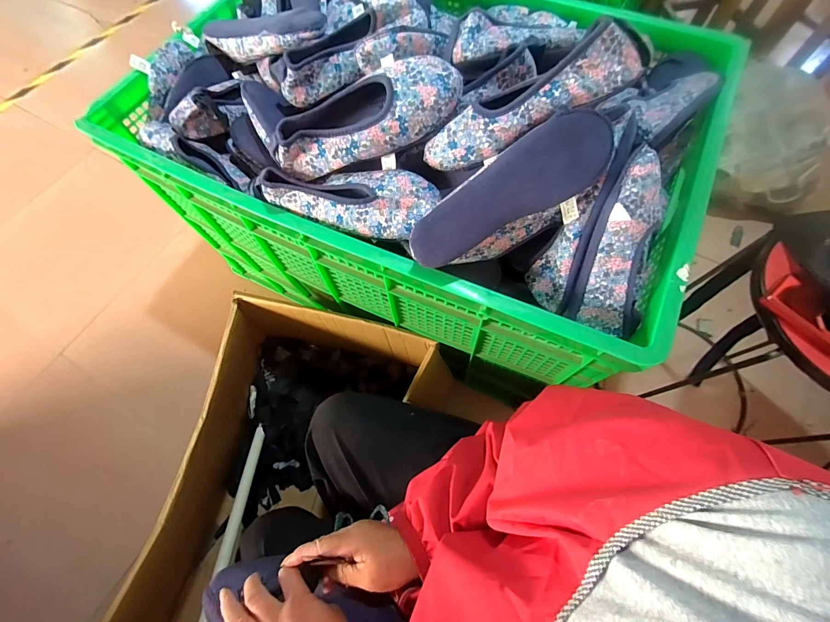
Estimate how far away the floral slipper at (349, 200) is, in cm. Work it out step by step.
Edges: (264, 199), (440, 199)
Real size across the view: about 25.5 cm
Size in the image = 440 - 264 = 176 px
Focal length: about 360 px
Distance from the camera = focal length * real size / size in the image = 360 * 25.5 / 176 = 52.2 cm
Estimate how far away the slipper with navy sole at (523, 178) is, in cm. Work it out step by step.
Edges: (411, 253), (611, 124)
Real size across the view: about 30.0 cm
Size in the image = sqrt((611 - 411)^2 + (253 - 124)^2) = 238 px
Distance from the camera = focal length * real size / size in the image = 360 * 30.0 / 238 = 45.4 cm
